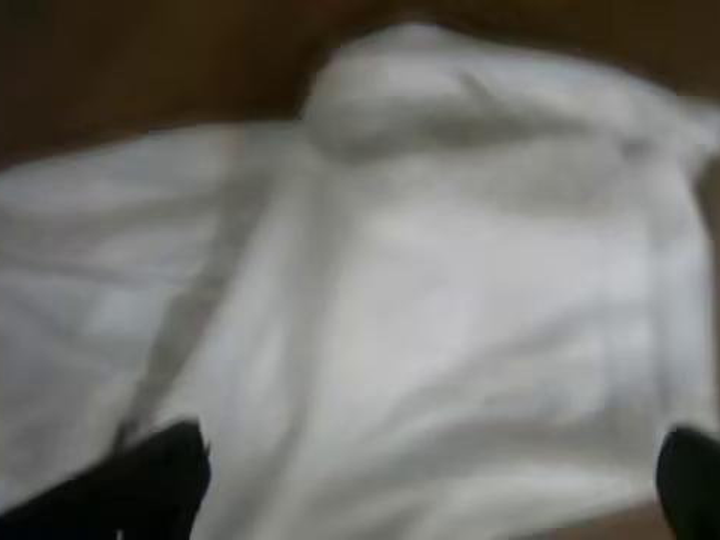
> Quick check: fingertips to the white fabric at 501,315, along the approach axis, how far?
Roughly 13.8 cm.
> How far should the hand move laterally to line up with the white fabric at 501,315?
Right by 3.3 cm.
